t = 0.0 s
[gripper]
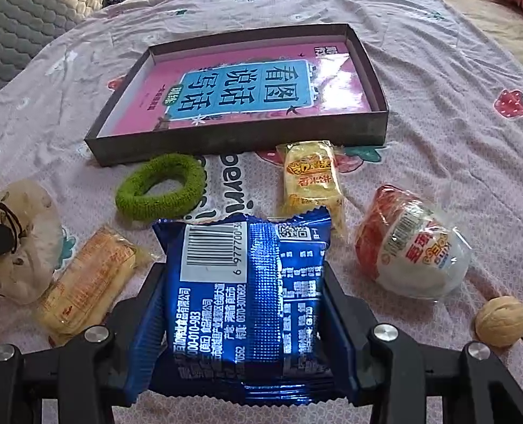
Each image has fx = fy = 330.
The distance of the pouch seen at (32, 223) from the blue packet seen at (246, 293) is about 0.170 m.
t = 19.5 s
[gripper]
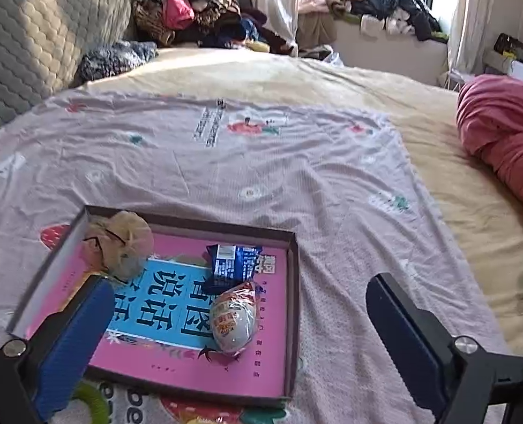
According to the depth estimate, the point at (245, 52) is 1.449 m from the camera.
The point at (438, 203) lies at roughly 0.569 m from the camera.
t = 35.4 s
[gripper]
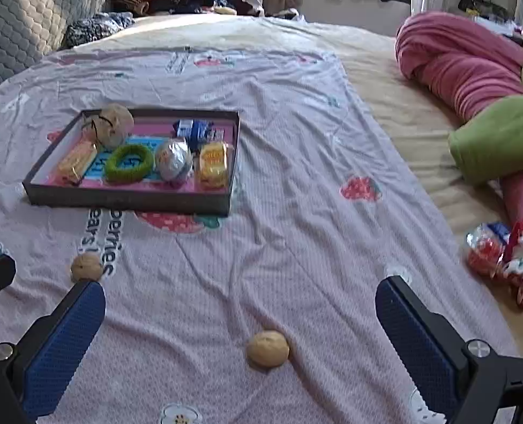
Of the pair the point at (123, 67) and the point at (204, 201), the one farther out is the point at (123, 67).
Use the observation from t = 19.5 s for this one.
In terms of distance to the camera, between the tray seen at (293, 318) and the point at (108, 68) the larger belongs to the point at (108, 68).
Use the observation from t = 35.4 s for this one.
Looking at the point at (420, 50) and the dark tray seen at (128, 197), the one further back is the point at (420, 50).
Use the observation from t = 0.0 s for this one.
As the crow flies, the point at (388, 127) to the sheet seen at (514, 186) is 0.134 m.
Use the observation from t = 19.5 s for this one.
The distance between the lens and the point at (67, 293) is 0.340 m.
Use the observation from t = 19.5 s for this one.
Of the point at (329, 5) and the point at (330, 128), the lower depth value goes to the point at (330, 128).
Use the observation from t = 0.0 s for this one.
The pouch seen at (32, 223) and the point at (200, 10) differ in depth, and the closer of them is the pouch seen at (32, 223).
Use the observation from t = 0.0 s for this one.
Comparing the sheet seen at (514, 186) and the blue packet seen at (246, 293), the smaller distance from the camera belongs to the blue packet.
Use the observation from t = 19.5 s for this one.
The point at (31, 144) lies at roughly 0.572 m from the camera.
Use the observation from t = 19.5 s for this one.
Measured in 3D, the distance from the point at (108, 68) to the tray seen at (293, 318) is 1.122 m.
